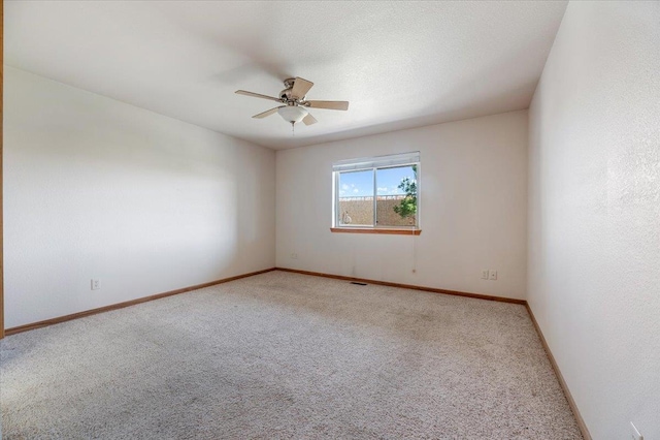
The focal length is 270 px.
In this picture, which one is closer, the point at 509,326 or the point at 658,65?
the point at 658,65

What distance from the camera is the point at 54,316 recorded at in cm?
270

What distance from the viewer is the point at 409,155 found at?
4055 mm

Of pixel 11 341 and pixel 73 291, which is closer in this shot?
pixel 11 341

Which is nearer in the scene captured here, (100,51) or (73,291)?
(100,51)

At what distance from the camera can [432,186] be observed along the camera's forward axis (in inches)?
153

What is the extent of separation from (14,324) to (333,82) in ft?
12.3

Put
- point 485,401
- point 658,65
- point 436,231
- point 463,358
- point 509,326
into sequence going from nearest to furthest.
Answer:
point 658,65 → point 485,401 → point 463,358 → point 509,326 → point 436,231

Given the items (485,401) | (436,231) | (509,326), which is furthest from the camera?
(436,231)

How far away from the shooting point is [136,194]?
3359mm

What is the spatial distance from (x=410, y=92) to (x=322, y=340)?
8.63ft

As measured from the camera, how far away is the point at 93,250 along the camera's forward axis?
2.98 metres

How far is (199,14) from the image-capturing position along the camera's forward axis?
178 centimetres

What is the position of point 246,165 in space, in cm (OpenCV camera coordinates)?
(-151, -98, 485)

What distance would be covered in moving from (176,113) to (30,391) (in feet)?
10.1

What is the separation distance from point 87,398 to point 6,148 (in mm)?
2394

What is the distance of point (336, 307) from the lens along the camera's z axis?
10.7 ft

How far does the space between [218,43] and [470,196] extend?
3.35 meters

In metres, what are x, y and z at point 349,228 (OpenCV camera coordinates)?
(0.33, 0.15, 4.65)

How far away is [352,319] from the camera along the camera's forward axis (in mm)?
2844

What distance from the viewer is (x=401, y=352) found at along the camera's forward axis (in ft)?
7.01

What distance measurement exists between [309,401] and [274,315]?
4.85ft

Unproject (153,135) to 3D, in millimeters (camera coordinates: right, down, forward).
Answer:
(-2324, -1104, 3510)
